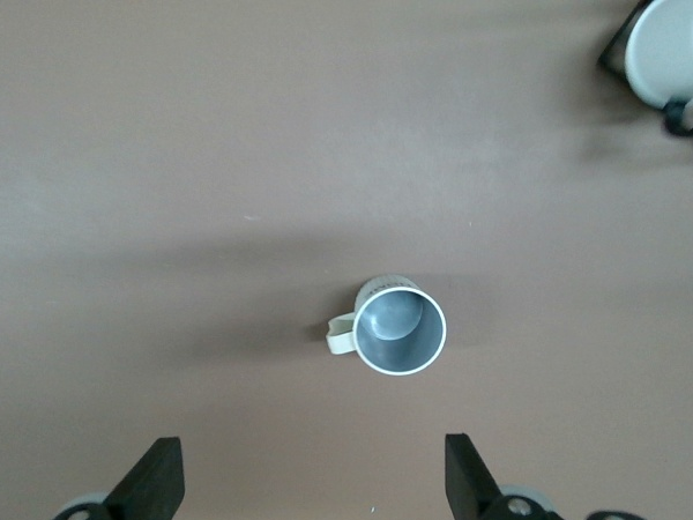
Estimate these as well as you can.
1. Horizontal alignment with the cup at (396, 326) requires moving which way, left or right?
right
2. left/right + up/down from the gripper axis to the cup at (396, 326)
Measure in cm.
right by 7.2, down by 3.1
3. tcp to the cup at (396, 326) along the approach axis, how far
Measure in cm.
33.1
